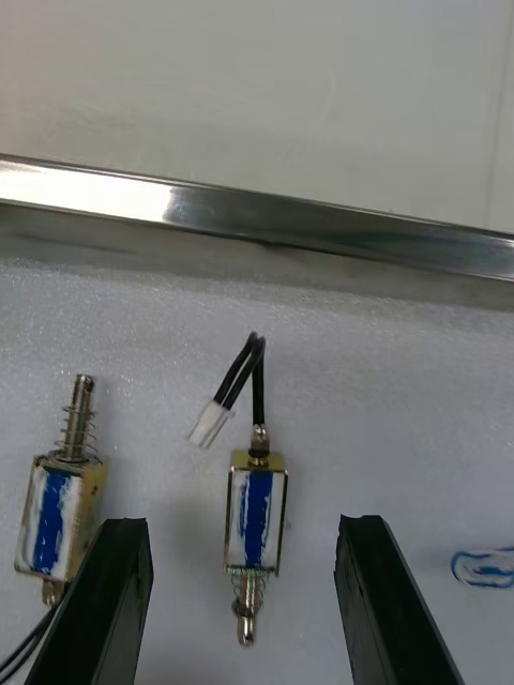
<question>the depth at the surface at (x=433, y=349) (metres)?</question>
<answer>0.133</answer>
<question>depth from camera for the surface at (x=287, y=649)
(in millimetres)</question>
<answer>129</answer>
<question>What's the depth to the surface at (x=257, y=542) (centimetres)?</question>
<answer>11.7</answer>
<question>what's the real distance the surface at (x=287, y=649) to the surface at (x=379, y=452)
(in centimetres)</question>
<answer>6.8</answer>
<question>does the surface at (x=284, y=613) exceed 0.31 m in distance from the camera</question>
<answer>No.</answer>
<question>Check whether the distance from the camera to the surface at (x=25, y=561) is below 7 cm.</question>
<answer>No.</answer>
